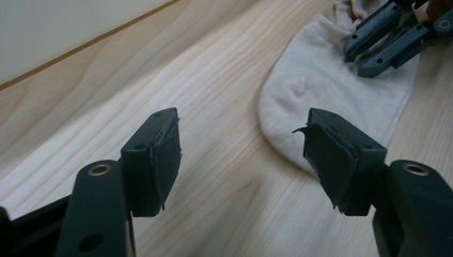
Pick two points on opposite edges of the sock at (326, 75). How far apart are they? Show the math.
Physical size: about 9.3 cm
Opposite edges: (284, 51), (399, 116)
Size in the image = sqrt((399 - 284)^2 + (116 - 51)^2) = 132 px
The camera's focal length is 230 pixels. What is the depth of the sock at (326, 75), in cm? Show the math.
Distance from the camera = focal length * physical size / size in the image = 230 * 9.3 / 132 = 16.2 cm
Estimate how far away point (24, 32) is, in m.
0.113
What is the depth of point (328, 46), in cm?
17.3
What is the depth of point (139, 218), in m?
0.106
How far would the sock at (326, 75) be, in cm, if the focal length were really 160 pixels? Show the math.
Distance from the camera = focal length * physical size / size in the image = 160 * 9.3 / 132 = 11.3 cm
